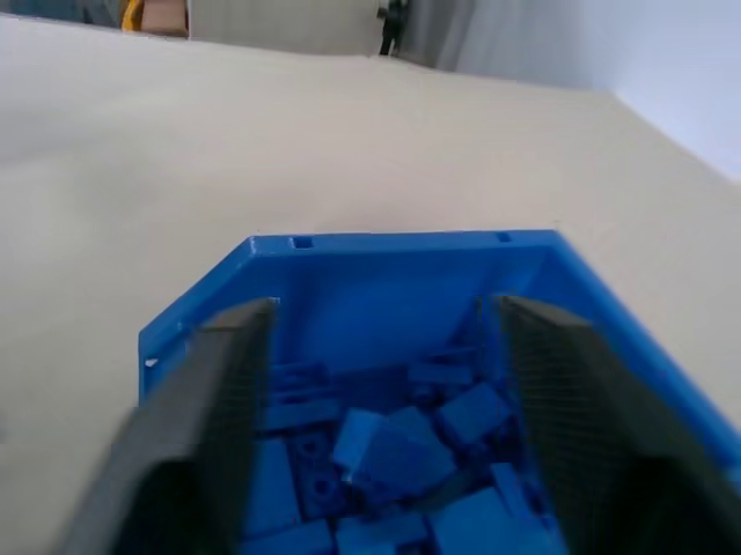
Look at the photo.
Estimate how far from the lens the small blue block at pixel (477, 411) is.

Roughly 20.8 centimetres.

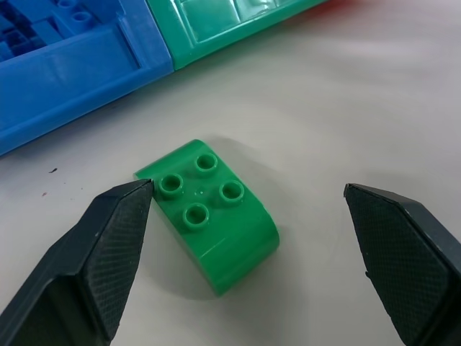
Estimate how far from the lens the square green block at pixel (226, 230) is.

Roughly 10.7 centimetres.

